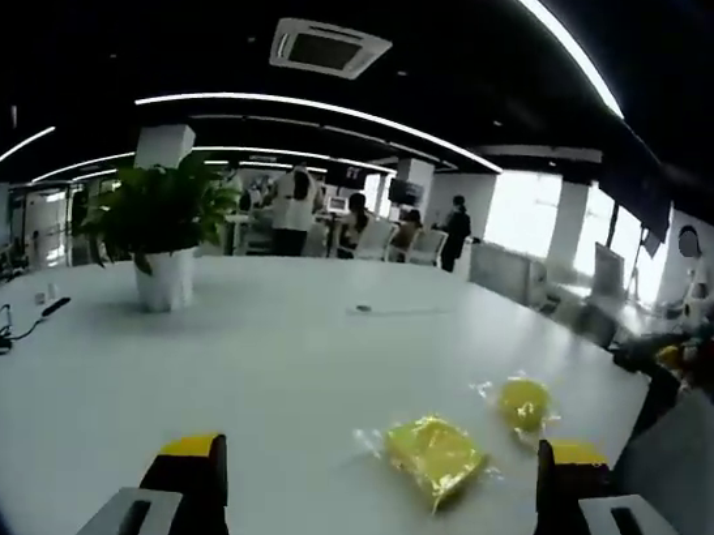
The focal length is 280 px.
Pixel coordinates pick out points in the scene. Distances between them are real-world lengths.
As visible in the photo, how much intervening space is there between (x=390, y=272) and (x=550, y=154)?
3855 millimetres

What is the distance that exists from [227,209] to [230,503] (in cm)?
59.4

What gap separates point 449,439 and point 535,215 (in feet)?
16.254

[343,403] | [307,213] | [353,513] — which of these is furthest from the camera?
[307,213]

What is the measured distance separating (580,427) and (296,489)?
380 mm

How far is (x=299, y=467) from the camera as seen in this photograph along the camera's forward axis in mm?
189

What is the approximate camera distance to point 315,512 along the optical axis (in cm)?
14.7

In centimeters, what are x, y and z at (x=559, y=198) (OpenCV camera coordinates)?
(330.7, -130.2, 363.7)

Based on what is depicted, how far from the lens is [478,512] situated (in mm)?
147

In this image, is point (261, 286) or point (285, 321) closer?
point (285, 321)

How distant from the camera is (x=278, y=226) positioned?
101.42 inches

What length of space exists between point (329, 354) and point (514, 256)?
153.4 cm

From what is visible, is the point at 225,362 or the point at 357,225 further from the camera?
the point at 357,225

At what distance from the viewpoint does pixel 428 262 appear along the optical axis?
3.170m

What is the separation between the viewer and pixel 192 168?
447mm

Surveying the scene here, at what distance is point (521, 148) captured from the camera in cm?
359.2

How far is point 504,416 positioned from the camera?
28.0cm

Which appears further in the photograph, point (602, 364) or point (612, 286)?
point (612, 286)

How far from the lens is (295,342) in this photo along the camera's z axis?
401 mm

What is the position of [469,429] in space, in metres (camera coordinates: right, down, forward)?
(0.126, 0.182, 0.256)

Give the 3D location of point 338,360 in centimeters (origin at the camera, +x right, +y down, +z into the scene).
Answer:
(-2.7, 12.9, 37.1)

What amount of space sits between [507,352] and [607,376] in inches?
11.66

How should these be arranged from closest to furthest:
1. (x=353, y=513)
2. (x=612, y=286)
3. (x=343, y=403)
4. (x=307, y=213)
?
(x=353, y=513) → (x=343, y=403) → (x=612, y=286) → (x=307, y=213)
